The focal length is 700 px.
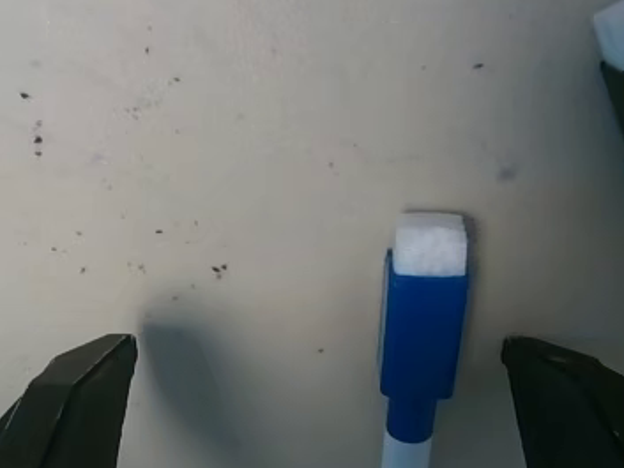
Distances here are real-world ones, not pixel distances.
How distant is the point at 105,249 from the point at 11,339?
33 millimetres

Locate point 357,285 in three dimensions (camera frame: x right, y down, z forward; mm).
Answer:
(9, 10, 137)

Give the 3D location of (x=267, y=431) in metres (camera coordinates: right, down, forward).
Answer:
(-0.010, 0.044, 0.152)

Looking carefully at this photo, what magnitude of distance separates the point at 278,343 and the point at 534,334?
5.1 cm

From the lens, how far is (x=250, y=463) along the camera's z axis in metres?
0.156

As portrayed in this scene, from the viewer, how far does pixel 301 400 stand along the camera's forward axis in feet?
0.487

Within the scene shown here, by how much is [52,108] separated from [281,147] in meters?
0.042

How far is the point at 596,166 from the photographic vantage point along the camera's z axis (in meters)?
0.126

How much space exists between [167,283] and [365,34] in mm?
60

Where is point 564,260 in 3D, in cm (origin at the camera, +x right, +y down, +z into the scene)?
(4.6, 0.5, 13.3)

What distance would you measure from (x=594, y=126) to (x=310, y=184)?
1.92 inches

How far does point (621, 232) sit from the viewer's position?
0.131 meters

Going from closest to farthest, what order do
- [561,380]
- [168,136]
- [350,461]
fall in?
[561,380]
[168,136]
[350,461]

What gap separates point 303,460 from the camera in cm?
15.5

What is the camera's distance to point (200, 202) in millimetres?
131

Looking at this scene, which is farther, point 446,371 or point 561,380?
point 446,371

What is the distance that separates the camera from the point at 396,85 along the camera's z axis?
4.78 inches

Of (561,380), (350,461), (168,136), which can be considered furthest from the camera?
(350,461)

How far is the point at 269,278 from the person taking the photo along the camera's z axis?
0.449 ft

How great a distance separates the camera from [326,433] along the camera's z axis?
15.2 cm

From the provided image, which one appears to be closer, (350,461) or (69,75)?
(69,75)
